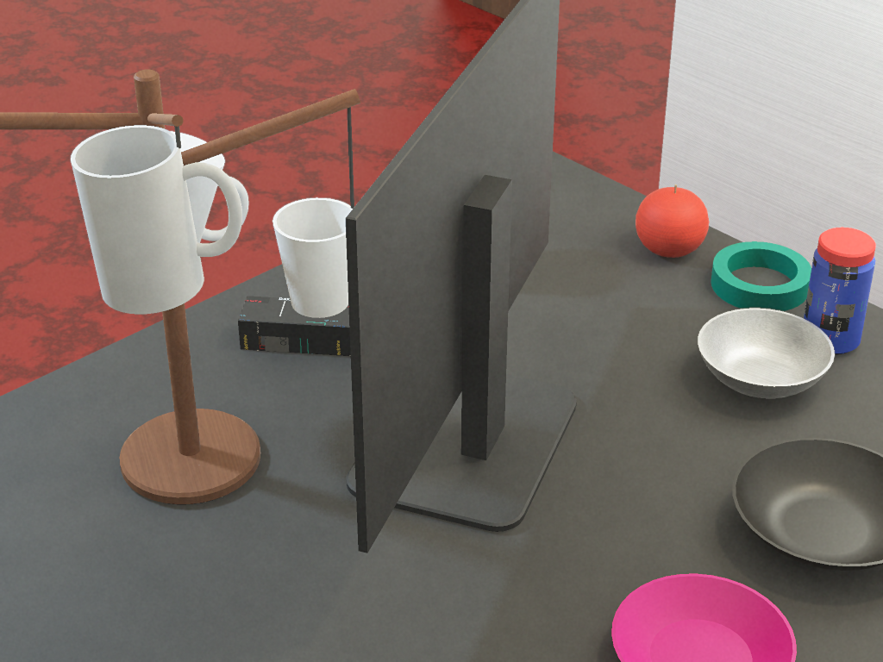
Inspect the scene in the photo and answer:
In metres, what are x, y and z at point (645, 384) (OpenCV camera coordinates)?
(0.205, 0.054, 1.579)

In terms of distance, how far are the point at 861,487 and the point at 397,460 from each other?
0.44 m

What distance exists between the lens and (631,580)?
53.11 inches

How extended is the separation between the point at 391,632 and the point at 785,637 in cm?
32.0

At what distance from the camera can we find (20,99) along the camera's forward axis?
12.288 ft

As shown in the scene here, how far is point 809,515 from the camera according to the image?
1412 mm

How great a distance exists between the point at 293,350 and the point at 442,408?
284mm

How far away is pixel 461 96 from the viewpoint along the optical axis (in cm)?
125.8

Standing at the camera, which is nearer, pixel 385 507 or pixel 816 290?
pixel 385 507

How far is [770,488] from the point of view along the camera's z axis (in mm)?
1430

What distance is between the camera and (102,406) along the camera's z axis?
1548mm

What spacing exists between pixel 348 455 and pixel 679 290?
44.9 centimetres

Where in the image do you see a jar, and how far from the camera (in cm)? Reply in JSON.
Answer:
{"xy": [841, 285], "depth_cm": 156.7}

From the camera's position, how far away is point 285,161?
3.50m

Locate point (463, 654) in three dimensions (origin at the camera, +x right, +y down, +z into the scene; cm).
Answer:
(1.8, 26.3, 127.8)

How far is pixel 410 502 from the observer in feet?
4.65

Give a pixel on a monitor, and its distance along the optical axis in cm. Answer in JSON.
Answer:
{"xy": [457, 296], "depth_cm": 136.0}

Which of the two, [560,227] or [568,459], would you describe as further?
[560,227]

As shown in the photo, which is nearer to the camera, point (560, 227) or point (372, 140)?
point (560, 227)
